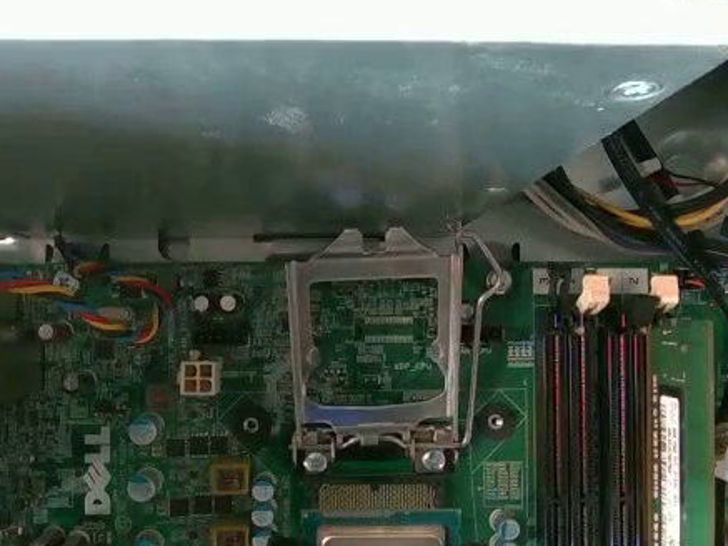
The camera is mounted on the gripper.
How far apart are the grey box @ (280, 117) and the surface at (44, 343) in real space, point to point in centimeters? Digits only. 14.4
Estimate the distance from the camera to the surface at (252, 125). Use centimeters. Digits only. 9.1
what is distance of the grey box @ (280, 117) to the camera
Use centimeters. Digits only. 8.7
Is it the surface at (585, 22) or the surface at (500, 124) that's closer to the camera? surface at (585, 22)
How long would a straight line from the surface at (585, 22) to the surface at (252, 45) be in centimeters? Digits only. 3.2
